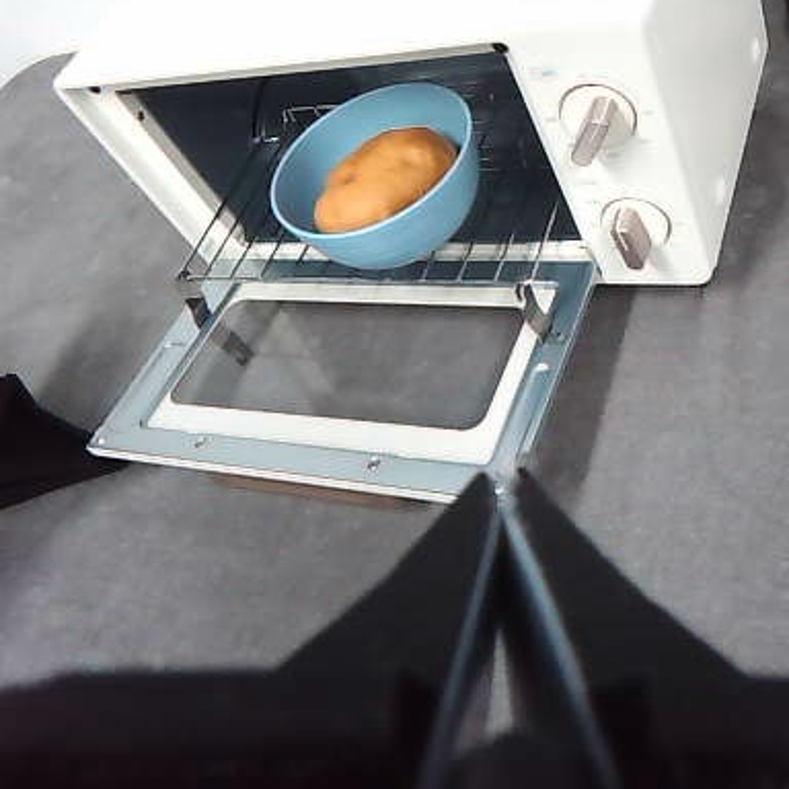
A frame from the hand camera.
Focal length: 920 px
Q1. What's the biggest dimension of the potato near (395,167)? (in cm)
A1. 8.4 cm

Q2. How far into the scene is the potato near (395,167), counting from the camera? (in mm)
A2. 495 mm

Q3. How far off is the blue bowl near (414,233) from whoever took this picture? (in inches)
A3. 19.0 in

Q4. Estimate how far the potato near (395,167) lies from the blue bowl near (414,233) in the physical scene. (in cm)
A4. 4.0 cm

